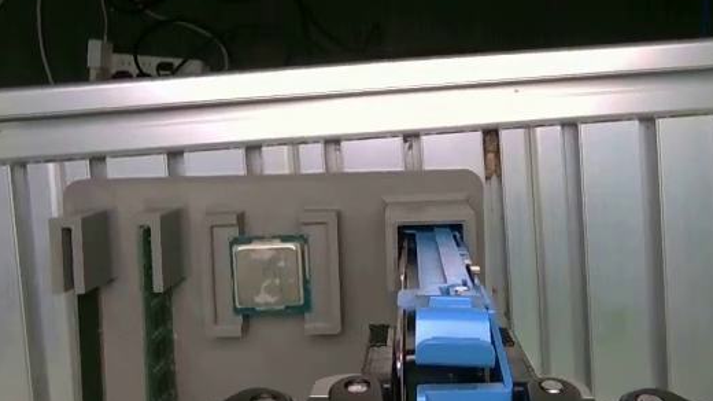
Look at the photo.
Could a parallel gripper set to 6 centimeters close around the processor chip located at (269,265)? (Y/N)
Y
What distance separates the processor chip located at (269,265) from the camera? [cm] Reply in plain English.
Roughly 25.5 centimeters.
